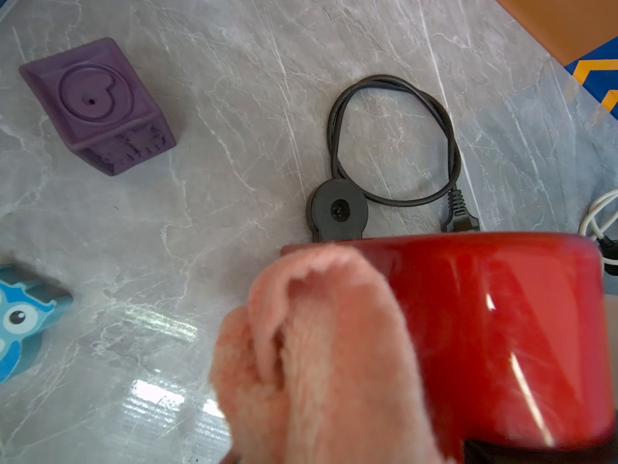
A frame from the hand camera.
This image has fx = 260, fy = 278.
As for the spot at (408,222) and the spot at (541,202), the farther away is the spot at (541,202).
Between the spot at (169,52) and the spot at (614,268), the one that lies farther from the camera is the spot at (614,268).
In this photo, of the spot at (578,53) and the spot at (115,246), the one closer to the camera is the spot at (115,246).
